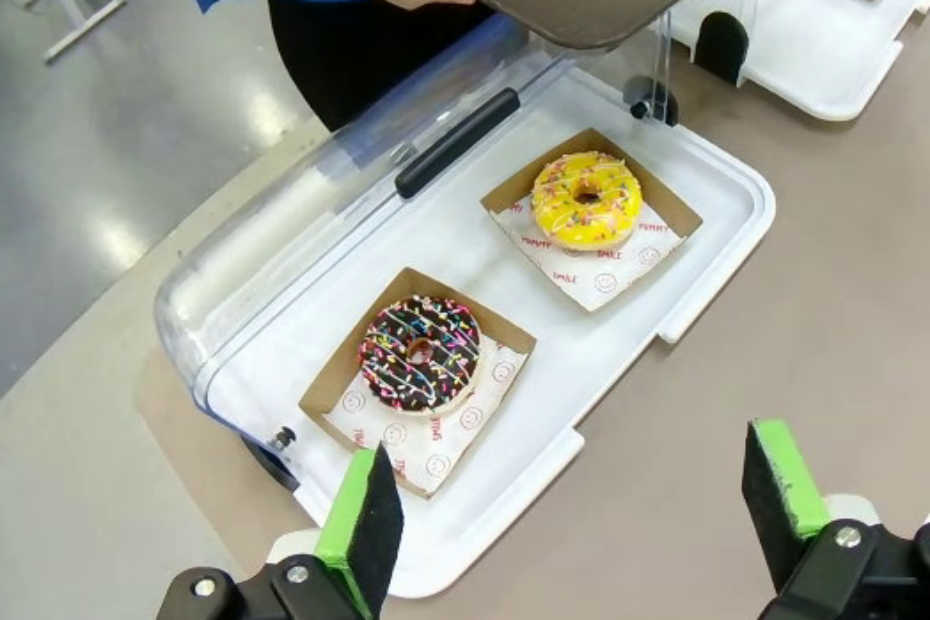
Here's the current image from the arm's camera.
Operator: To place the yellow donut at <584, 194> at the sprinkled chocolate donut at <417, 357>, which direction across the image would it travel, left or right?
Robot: left
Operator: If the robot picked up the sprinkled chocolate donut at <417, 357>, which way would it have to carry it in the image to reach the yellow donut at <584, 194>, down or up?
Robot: up
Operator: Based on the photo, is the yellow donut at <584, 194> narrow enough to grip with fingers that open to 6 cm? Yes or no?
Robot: No
